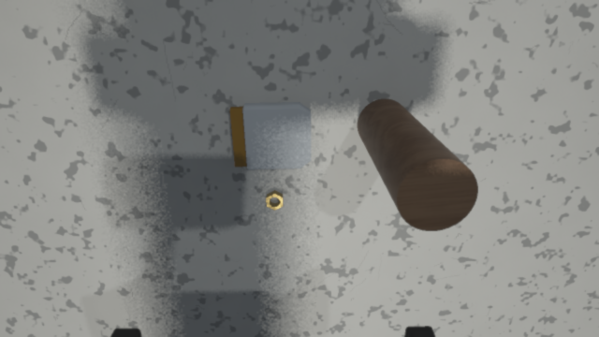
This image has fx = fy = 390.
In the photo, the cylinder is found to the right of the gripper.
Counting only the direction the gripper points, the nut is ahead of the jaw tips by 10.2 cm.
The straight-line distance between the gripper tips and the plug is 10.5 cm.
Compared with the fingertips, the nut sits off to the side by 0.7 cm to the left.
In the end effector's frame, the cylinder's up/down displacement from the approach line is 5.8 cm up.
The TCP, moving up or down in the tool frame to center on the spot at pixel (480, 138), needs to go 3.9 cm up.
